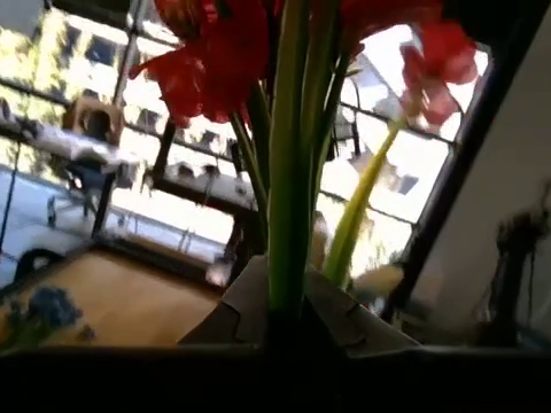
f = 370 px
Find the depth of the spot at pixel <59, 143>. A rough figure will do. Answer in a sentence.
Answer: Relative to the camera, the spot at pixel <59, 143> sits at a depth of 2.0 meters.
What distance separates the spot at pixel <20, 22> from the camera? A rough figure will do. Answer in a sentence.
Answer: The distance from the camera to the spot at pixel <20, 22> is 2.9 meters.
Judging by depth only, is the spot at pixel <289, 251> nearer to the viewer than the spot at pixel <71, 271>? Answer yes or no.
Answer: Yes.
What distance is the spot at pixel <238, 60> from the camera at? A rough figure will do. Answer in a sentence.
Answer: The estimated depth of the spot at pixel <238, 60> from the camera is 0.1 meters.
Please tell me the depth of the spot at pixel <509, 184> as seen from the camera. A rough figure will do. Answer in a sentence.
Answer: The range from the camera to the spot at pixel <509, 184> is 3.3 meters.
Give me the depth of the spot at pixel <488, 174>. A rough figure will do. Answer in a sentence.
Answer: The spot at pixel <488, 174> lies at roughly 3.4 meters from the camera.
